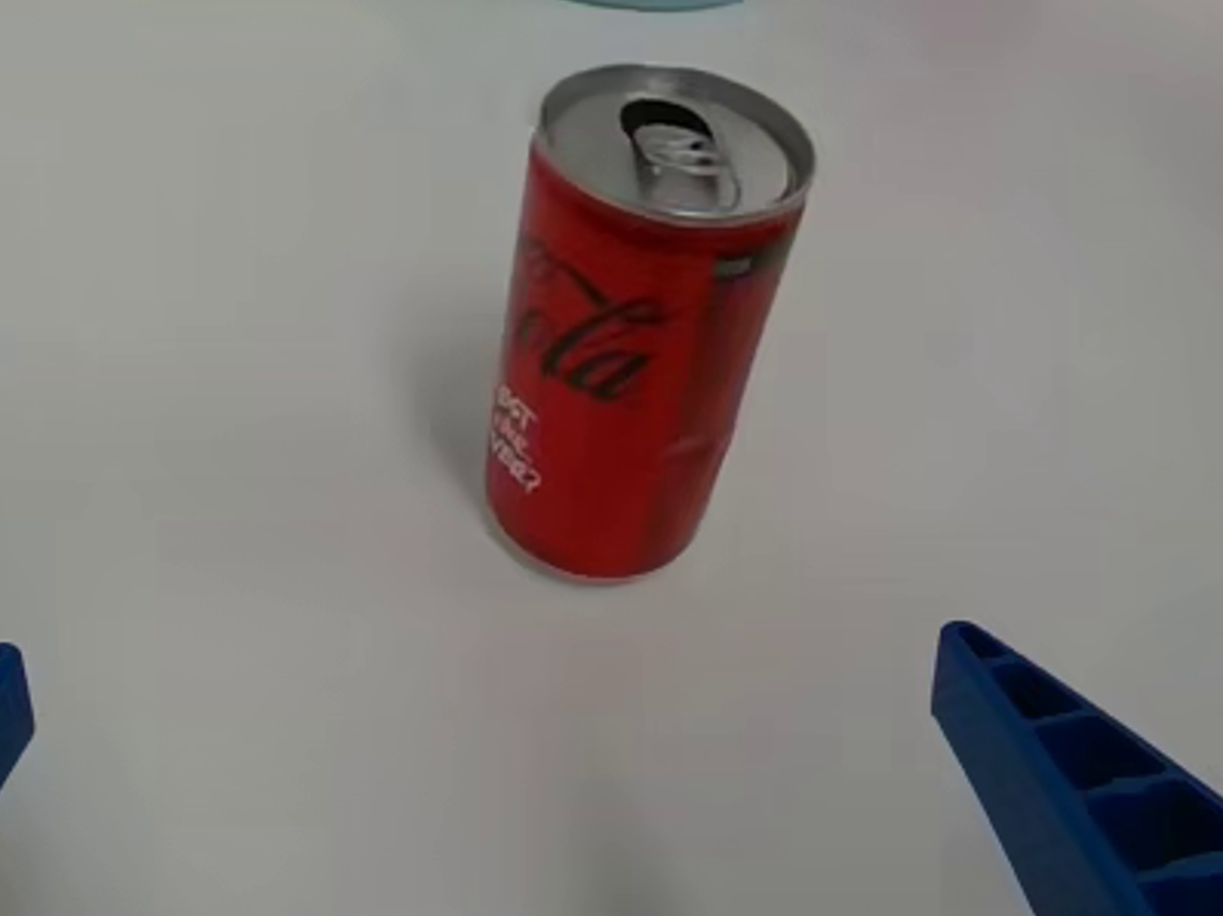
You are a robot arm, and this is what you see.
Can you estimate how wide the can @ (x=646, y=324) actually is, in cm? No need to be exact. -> 5 centimeters
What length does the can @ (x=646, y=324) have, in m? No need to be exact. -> 0.11 meters
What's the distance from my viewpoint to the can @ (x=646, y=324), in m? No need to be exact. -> 0.22 meters
